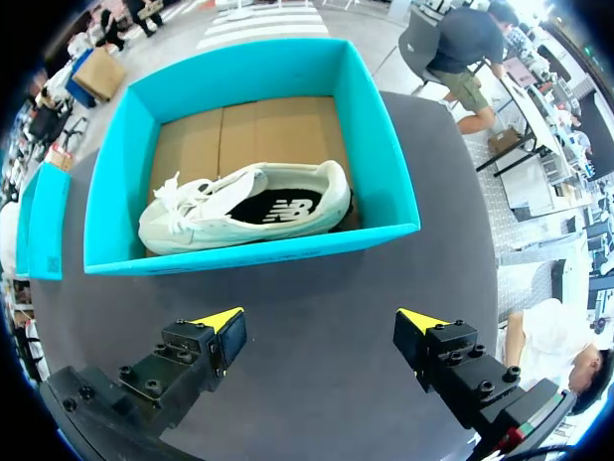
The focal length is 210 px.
the surface at (226, 238) depth from viewpoint:
20.0 cm
the surface at (237, 272) depth (from camera):
28.2 cm
the white shoe at (246, 206) camera depth:
24.6 cm
spatial distance the surface at (358, 150) to the white shoe at (246, 206):
17.0 cm
the surface at (437, 90) or the surface at (337, 386) in front:
the surface at (337, 386)
the surface at (414, 289) to the surface at (237, 272) straight line:
27.1 cm
